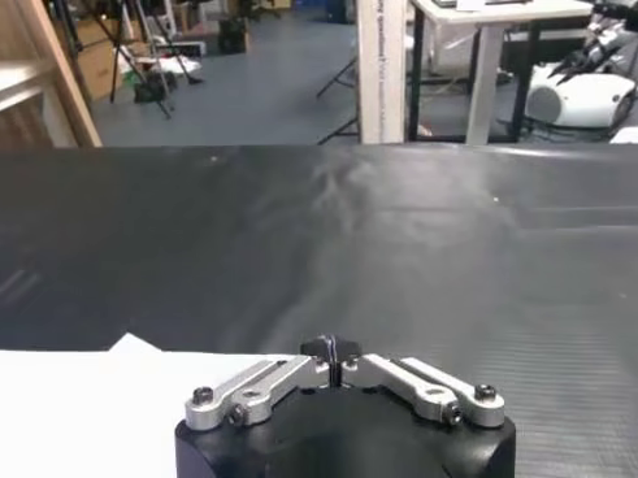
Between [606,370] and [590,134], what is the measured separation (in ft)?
8.375

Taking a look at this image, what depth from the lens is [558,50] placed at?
281.1 centimetres

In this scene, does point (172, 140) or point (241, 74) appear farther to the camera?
point (241, 74)

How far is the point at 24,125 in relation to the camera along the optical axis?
4.282ft

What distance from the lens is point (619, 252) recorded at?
296 mm

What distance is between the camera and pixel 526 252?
303 millimetres

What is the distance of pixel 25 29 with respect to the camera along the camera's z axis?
1280 millimetres

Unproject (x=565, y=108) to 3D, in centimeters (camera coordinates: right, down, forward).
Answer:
(129.4, -68.4, 226.9)

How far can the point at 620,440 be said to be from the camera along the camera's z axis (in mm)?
194

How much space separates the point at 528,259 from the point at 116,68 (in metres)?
4.140

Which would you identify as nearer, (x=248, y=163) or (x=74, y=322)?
(x=74, y=322)

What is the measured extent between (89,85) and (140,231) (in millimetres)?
3764

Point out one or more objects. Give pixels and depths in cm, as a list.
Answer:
- shirt (47, 404): 22.2 cm

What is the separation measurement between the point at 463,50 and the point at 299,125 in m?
1.541

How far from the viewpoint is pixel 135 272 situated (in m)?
0.314

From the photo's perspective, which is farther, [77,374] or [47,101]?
[47,101]

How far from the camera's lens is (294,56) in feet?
14.460

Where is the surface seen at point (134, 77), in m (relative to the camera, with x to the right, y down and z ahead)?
(-1.780, -1.555, 4.081)
